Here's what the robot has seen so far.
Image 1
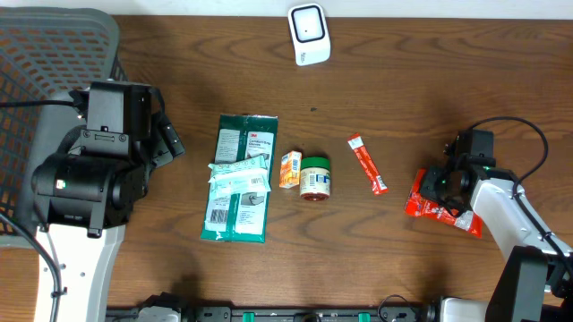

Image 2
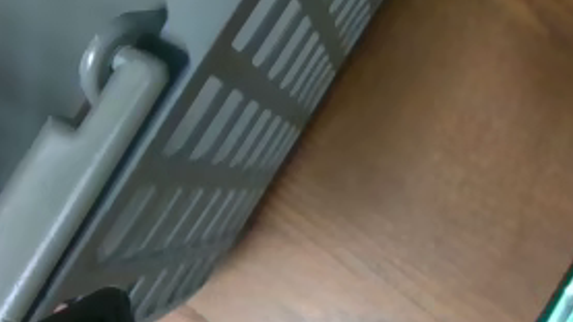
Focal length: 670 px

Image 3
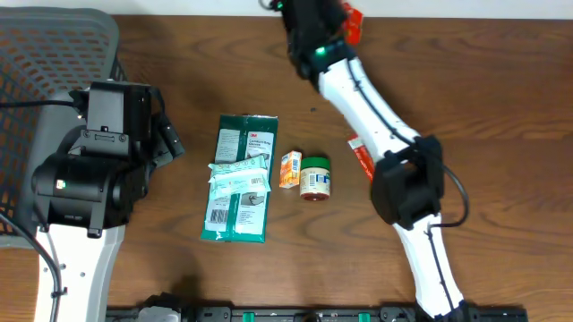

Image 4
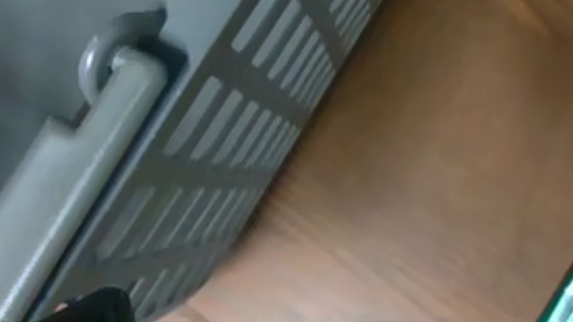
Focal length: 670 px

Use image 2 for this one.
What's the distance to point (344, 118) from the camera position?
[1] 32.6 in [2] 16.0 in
2

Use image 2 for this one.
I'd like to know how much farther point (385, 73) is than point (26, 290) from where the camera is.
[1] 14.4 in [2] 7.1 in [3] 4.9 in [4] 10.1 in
4

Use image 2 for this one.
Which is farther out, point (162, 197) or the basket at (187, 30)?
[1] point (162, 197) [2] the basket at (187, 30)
1

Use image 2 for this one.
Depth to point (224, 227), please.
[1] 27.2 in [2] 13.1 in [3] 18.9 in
2

